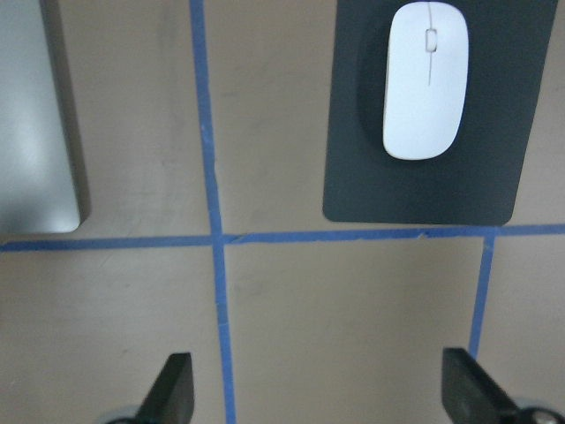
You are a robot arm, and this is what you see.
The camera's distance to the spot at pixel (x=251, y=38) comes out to 30 cm.
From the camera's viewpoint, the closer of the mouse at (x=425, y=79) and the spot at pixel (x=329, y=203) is the mouse at (x=425, y=79).
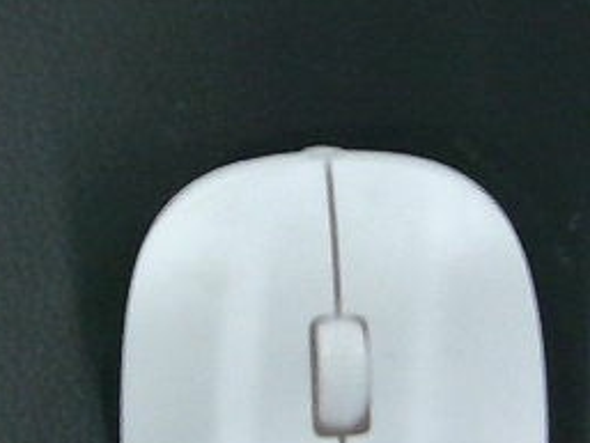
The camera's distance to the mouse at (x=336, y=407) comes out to 14 cm.
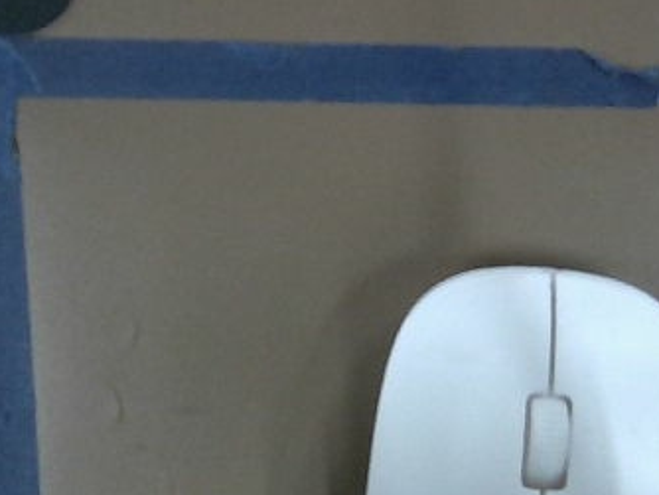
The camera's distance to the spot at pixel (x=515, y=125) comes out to 16 cm.
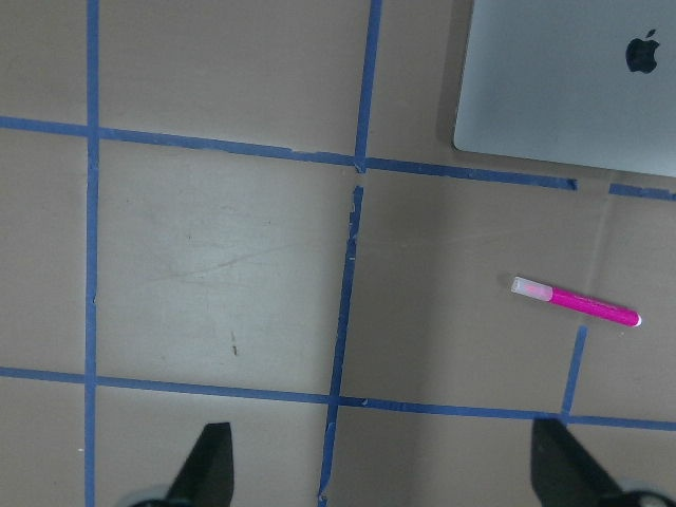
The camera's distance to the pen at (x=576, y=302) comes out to 48 cm.
